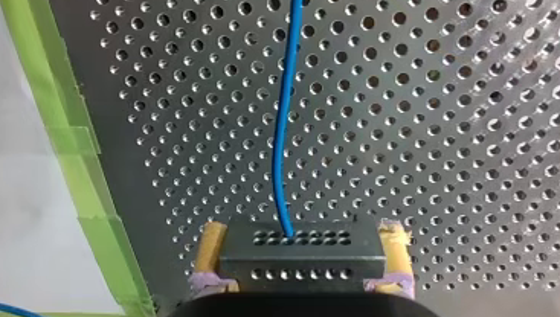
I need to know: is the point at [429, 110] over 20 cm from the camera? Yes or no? Yes.
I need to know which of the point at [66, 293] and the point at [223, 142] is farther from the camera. point at [66, 293]
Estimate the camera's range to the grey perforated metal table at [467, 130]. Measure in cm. 32.4
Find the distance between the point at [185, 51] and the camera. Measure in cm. 33.6
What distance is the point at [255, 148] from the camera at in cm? 36.3
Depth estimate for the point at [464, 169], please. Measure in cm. 33.9
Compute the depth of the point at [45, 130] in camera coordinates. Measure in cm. 39.2
